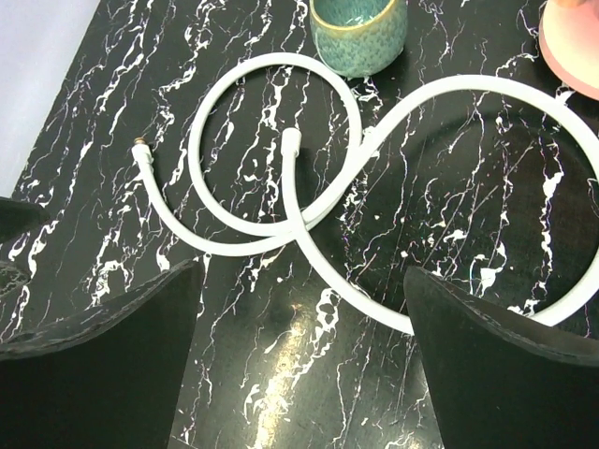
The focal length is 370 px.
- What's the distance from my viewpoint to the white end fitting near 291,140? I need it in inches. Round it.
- 16 in
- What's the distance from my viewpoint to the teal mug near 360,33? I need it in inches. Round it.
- 14 in
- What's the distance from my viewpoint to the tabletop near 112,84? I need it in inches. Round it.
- 22 in
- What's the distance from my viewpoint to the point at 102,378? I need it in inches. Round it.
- 3 in
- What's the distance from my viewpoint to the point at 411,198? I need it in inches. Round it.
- 15 in
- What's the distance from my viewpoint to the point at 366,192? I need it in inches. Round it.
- 16 in
